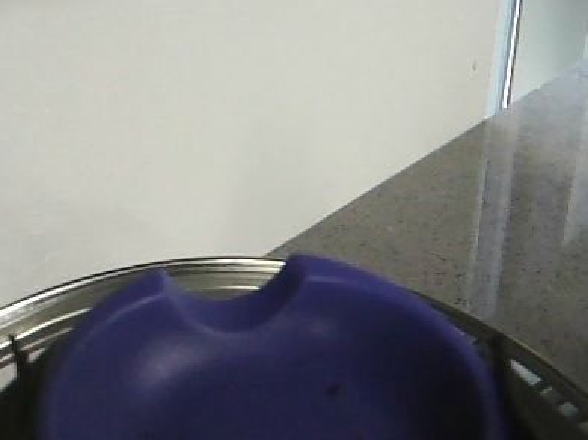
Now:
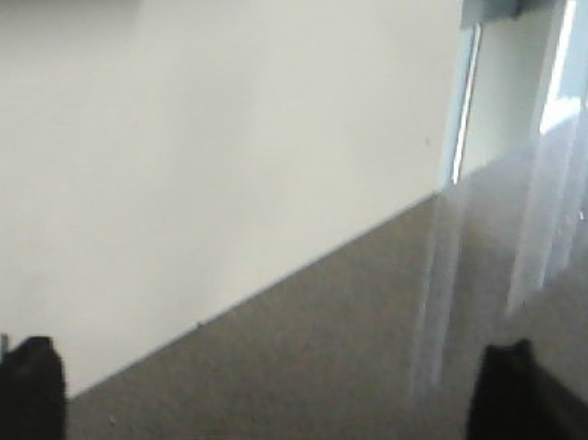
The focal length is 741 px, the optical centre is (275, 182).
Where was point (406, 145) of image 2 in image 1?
[448, 71]
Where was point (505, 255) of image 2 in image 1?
[564, 180]
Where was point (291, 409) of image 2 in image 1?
hidden
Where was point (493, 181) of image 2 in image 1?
[547, 104]
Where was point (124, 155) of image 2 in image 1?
[139, 99]
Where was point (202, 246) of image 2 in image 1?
[234, 191]
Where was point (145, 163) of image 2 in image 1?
[163, 106]
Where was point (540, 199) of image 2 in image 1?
out of view
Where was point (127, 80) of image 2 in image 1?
[133, 16]
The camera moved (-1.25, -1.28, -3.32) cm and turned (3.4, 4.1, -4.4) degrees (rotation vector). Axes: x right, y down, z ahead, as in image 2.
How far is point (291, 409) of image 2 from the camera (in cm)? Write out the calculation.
Same point in image 1: hidden, so can't triangulate
Estimated depth ≈ 48.7 cm
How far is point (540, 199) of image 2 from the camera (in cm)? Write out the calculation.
Same point in image 1: out of view, so can't triangulate
Estimated depth ≈ 79.7 cm
